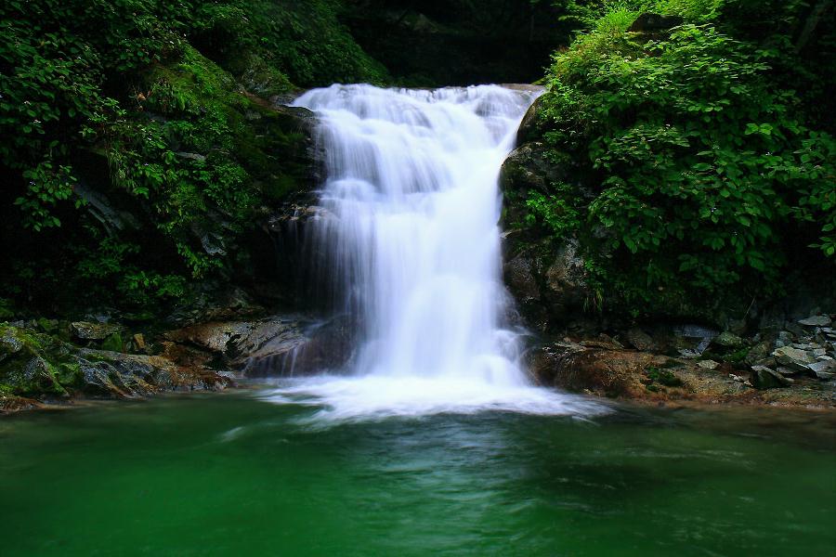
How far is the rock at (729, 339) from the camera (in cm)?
655.5
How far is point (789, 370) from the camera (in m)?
5.94
